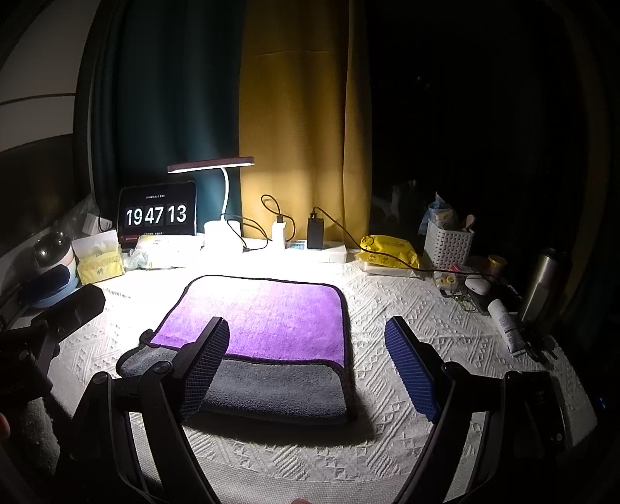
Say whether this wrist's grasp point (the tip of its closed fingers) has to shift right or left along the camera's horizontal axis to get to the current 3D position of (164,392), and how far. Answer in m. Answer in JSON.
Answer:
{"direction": "left", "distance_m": 0.047}

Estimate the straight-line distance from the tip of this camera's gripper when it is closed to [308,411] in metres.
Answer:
0.151

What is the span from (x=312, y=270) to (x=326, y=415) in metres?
0.351

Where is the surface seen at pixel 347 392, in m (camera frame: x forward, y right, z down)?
(0.229, 0.044, 0.154)

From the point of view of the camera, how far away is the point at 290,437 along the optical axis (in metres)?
0.197

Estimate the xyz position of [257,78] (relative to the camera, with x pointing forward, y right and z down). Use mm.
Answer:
(435, -115, -402)

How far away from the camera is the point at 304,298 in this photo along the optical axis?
43.0cm

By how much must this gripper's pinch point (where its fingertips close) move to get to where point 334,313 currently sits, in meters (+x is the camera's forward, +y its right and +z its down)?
(0.263, 0.045, 0.064)

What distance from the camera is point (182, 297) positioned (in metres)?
0.401

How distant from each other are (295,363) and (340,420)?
10.3 cm

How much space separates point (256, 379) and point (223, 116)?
0.575 metres

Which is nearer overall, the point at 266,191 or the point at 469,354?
the point at 469,354

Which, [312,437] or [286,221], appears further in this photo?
[286,221]

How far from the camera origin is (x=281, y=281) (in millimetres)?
476

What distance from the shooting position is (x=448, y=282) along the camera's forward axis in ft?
1.453

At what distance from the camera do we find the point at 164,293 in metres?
0.403

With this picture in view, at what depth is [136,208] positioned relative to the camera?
535 millimetres

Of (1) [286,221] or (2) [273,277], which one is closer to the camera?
(2) [273,277]

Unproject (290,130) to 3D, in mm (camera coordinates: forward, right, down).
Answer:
(491, -40, -279)

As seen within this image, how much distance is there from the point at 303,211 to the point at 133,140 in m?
0.577

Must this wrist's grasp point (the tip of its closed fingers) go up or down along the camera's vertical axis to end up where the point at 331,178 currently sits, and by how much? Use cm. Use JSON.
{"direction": "up", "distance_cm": 21.3}

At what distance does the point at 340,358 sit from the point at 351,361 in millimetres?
17

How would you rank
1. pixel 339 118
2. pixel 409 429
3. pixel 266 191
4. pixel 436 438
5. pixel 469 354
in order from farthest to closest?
pixel 266 191, pixel 339 118, pixel 469 354, pixel 409 429, pixel 436 438

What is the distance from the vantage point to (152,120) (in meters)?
0.501

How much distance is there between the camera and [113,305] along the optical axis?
344 millimetres

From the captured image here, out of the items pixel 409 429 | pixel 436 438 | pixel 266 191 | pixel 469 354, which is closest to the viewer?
pixel 436 438

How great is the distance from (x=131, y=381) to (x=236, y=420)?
20.6cm
